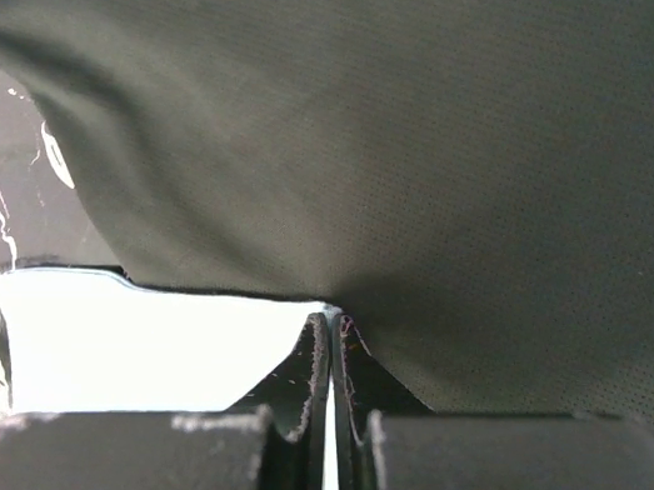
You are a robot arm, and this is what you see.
Input: Say the depth of pixel (68, 358). A rough figure will do.
Output: 22 cm
Input: So how far away from us is pixel (169, 328) in this picture? A rough figure will do.
Output: 19 cm
Input: Estimate depth: pixel (188, 124). A rough figure will do.
Output: 15 cm
Input: Straight-line distance, pixel (188, 124) to pixel (270, 340)? A rough figure will do.
Output: 7 cm
